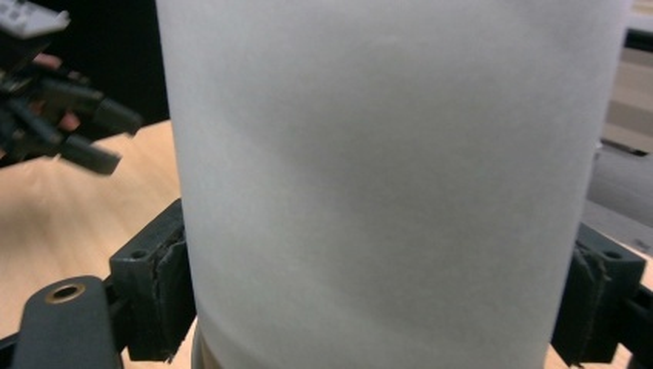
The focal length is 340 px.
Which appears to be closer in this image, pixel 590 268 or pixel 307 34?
pixel 307 34

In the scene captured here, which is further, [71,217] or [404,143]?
[71,217]

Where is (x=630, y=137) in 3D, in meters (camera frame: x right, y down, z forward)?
(1.040, -0.163, 1.130)

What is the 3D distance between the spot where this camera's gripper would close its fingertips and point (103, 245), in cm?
33.8

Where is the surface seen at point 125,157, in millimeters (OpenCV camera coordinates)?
(-281, -39, 467)

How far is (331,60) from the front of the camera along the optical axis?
0.137 feet

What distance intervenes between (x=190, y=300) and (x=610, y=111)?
1494mm

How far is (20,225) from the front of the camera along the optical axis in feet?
1.17

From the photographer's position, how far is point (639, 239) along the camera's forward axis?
1.21 m

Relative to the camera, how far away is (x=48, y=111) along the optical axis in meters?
0.30

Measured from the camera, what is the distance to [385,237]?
4.8 cm

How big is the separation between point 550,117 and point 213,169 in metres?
0.05

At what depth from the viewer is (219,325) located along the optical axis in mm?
65

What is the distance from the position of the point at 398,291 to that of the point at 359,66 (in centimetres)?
3.3

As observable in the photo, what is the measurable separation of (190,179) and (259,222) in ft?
0.05

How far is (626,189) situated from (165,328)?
194.2 centimetres

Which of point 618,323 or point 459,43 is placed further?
point 618,323

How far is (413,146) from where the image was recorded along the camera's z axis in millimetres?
44

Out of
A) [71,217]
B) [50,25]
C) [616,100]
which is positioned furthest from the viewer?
[616,100]

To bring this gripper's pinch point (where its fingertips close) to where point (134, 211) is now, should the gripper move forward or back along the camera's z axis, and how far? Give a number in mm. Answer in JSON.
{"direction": "forward", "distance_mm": 274}

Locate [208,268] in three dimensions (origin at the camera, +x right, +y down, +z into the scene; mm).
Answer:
(-21, 15, 61)

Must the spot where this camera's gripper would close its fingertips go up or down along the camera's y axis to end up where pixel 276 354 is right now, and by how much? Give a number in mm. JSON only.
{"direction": "down", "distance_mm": 22}

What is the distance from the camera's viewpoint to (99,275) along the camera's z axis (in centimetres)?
31.5

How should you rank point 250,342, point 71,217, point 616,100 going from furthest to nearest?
1. point 616,100
2. point 71,217
3. point 250,342

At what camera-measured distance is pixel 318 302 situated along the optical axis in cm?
5.3

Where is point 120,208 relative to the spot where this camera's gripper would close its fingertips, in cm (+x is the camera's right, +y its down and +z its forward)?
(-24.8, 1.9, 27.7)

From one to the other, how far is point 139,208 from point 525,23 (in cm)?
43.0
